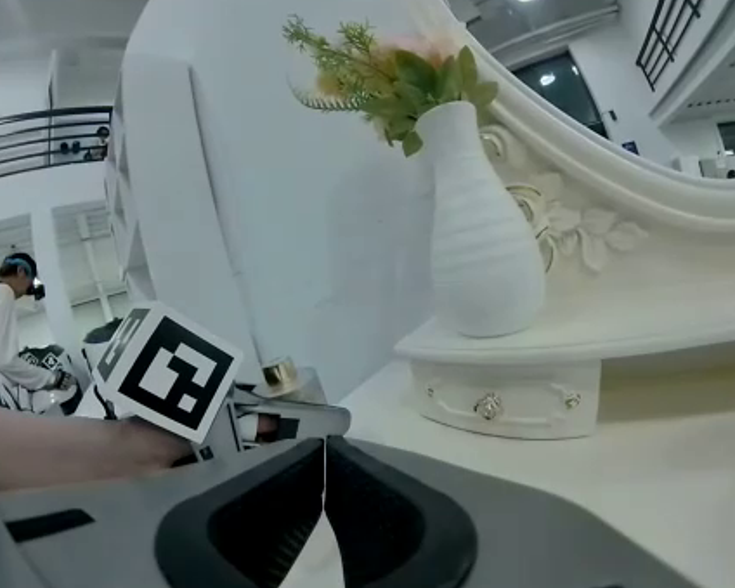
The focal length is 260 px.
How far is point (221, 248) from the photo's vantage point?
718 mm

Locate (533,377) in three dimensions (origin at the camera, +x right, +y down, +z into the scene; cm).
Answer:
(13.0, 6.3, 18.6)

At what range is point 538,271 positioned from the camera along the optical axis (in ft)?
0.662

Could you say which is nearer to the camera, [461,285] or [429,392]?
[461,285]

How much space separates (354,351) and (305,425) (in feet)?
1.125

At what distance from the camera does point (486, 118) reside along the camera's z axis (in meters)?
0.250

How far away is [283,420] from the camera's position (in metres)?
0.171

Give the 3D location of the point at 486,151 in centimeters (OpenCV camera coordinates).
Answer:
(13.4, -15.5, 26.5)

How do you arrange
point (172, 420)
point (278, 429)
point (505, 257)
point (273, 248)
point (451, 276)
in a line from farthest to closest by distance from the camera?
point (273, 248) > point (451, 276) > point (505, 257) > point (278, 429) > point (172, 420)

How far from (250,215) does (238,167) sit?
0.144 meters

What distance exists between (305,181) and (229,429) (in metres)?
0.478

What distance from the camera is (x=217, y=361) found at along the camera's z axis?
0.458 ft

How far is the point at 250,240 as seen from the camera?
65.4cm

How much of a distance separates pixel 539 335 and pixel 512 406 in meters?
0.062

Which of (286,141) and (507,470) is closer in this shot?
(507,470)

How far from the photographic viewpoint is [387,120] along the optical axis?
0.779 feet

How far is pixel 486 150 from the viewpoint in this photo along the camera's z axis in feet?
0.867

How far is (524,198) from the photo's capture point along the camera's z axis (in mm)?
251

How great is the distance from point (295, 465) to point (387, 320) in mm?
387

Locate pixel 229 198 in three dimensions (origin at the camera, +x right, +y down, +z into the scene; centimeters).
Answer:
(-39.2, -28.4, 67.2)

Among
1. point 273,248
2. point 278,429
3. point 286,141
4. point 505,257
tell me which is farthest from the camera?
point 273,248

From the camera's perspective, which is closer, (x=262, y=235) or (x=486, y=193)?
(x=486, y=193)

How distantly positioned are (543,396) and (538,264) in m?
0.104
